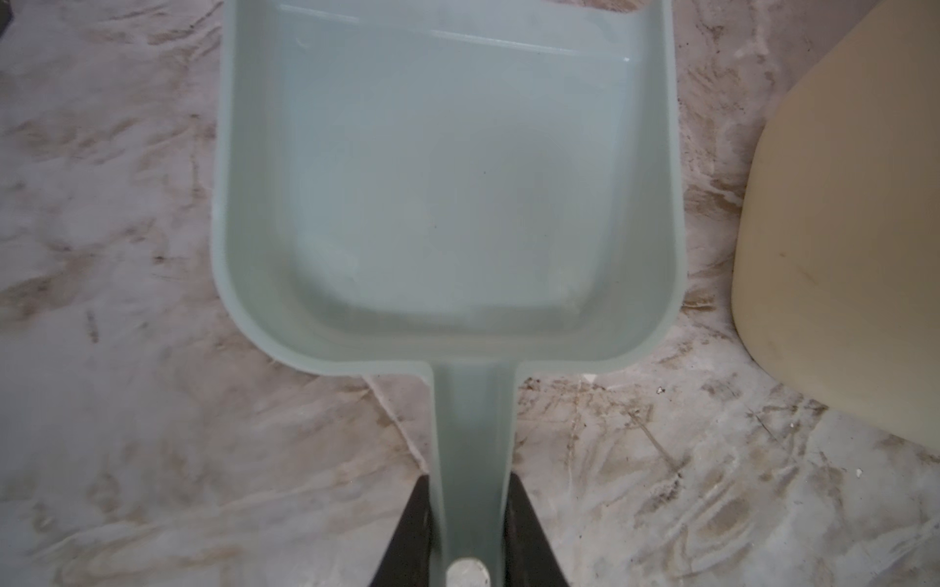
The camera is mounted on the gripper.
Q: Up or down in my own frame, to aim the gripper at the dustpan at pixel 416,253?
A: Up
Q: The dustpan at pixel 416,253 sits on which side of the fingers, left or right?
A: Left
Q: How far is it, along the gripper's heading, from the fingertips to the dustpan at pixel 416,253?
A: 4.4 cm
